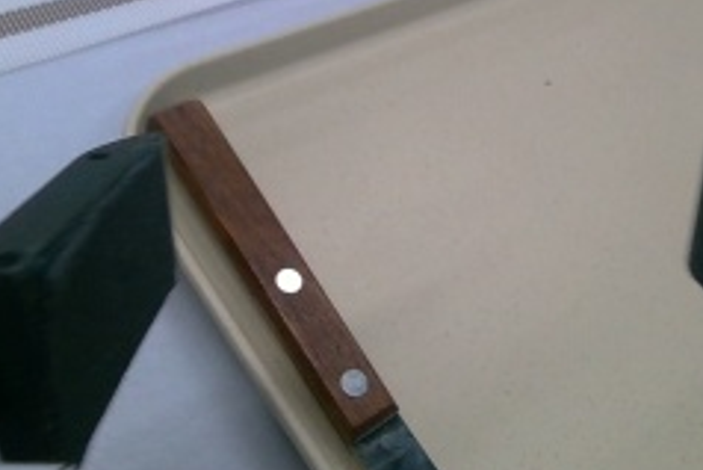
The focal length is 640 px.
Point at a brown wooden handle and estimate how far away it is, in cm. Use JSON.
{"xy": [341, 379], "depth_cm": 13.5}
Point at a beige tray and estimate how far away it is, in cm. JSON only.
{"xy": [468, 131], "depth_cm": 20.8}
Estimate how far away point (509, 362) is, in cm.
16.1
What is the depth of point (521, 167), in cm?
20.3
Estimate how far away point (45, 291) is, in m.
0.063
